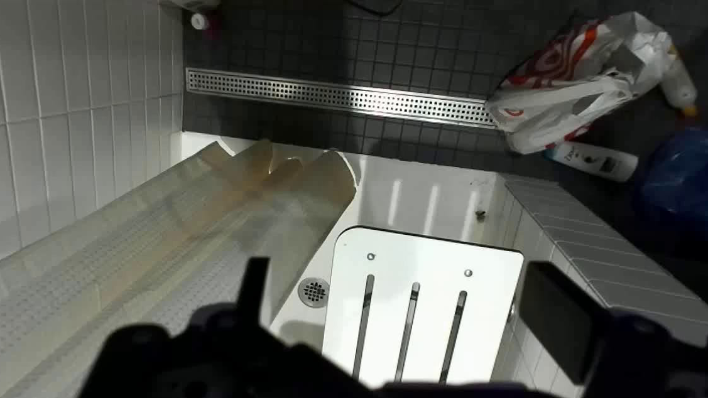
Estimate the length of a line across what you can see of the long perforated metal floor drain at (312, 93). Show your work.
Physical size ≈ 84.6 cm
Edges: (186, 79), (488, 114)
Size in the image = √((488 - 186)² + (114 - 79)²) = 304 px
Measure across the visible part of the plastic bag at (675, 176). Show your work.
Physical size ≈ 22.8 cm
Edges: (675, 135), (675, 228)
Size in the image = 228 - 135 = 93 px
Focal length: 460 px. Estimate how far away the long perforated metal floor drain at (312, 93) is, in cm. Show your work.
Depth = focal length × physical size / size in the image = 460 × 84.6 / 304 = 128.0 cm
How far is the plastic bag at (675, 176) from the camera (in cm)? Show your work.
Depth = focal length × physical size / size in the image = 460 × 22.8 / 93 = 112.8 cm
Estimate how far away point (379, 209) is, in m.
1.361
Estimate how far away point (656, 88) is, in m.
1.099
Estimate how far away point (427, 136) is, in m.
1.253
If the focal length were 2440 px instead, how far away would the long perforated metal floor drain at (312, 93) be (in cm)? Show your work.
Depth = focal length × physical size / size in the image = 2440 × 84.6 / 304 = 679.0 cm
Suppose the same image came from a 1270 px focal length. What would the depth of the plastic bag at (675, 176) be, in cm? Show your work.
Depth = focal length × physical size / size in the image = 1270 × 22.8 / 93 = 311.4 cm
